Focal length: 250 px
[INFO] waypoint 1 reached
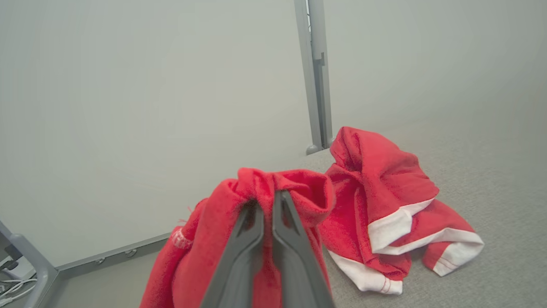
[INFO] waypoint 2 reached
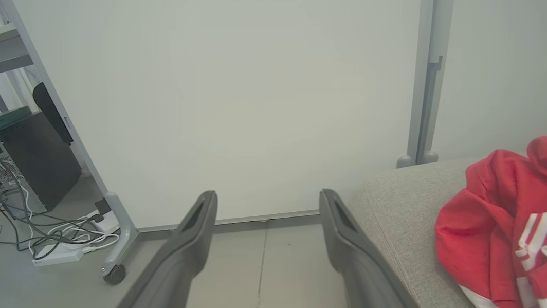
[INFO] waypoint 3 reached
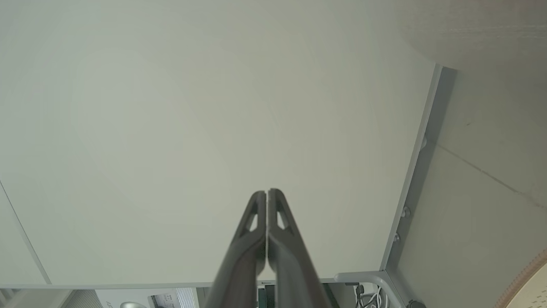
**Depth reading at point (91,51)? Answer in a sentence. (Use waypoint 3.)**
The range from the camera to point (91,51) is 22.0 inches.

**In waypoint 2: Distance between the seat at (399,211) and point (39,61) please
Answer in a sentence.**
As the crow flies, the seat at (399,211) to point (39,61) is 35.8 inches.

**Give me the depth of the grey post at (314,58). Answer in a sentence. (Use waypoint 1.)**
The grey post at (314,58) sits 28.6 inches from the camera.

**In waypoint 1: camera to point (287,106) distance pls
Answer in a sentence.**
Point (287,106) has a depth from the camera of 29.9 inches.

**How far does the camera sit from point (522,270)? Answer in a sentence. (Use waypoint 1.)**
Seen from the camera, point (522,270) lies at a depth of 8.5 inches.

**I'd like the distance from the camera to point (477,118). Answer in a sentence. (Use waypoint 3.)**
From where the picture was taken, point (477,118) is about 23.9 inches away.

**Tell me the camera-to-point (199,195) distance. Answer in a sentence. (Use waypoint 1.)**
Along the camera's viewing axis, point (199,195) is 31.4 inches out.

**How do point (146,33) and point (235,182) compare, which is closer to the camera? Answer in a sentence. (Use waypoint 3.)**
Between point (235,182) and point (146,33), the nearer to the camera turns out to be point (146,33).

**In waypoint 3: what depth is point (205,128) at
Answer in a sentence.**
Point (205,128) has a depth from the camera of 25.7 inches.

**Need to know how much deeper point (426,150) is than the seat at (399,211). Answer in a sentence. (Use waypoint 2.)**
With the seat at (399,211) set to zero depth, point (426,150) sits at 14.8 inches.

